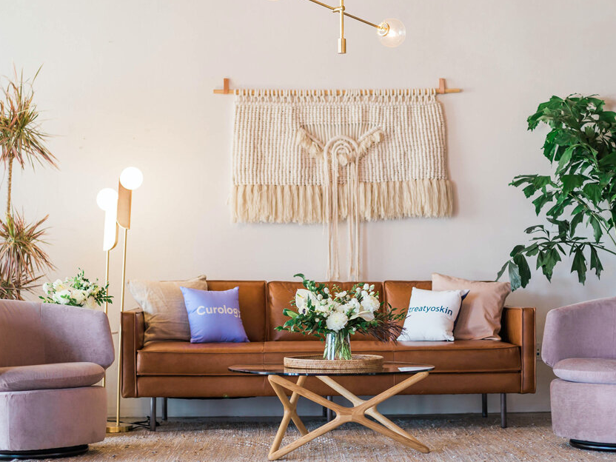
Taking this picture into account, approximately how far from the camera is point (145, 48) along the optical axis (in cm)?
548

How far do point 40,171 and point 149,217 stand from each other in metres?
0.77

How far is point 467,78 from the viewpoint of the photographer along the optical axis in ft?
18.3

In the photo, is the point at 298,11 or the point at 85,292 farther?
the point at 298,11

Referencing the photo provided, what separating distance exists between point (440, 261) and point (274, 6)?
6.77ft

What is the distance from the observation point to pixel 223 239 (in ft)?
17.8

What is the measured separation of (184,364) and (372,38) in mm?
2566

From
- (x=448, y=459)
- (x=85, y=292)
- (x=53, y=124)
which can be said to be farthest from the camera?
(x=53, y=124)

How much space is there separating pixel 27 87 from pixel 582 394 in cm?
391

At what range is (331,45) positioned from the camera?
5545mm

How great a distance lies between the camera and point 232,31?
5.52 m

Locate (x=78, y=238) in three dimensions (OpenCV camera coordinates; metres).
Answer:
(-1.50, 0.05, 5.38)

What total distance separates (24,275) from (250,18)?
2230mm

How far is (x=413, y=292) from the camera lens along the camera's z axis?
4.97 metres

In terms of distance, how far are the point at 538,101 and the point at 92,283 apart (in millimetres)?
3192

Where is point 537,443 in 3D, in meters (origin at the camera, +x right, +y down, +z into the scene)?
(1.17, 1.07, 4.18)

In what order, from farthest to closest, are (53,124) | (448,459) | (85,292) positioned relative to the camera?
(53,124), (85,292), (448,459)

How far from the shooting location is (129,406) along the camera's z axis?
5.25 meters

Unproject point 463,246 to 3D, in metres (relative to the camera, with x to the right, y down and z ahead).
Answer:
(1.04, 0.11, 5.50)

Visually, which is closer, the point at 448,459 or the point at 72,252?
the point at 448,459

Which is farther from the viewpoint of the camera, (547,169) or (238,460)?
(547,169)

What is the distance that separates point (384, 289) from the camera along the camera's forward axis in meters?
5.20

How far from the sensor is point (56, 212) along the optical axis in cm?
538
